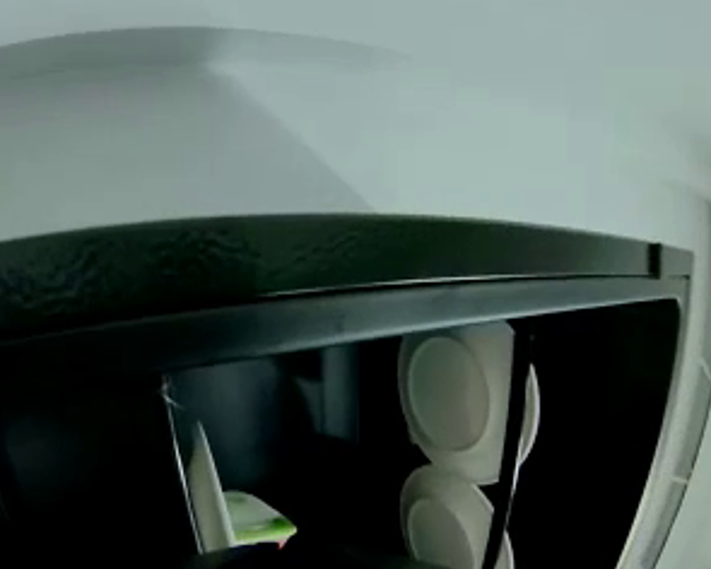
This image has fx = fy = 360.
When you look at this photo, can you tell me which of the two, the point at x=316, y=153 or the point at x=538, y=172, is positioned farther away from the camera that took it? point at x=538, y=172
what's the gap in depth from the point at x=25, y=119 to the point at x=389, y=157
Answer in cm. 21.6
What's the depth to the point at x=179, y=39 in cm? 35.6
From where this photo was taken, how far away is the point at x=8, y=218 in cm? 29.3
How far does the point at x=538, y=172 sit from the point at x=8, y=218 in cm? 80.8
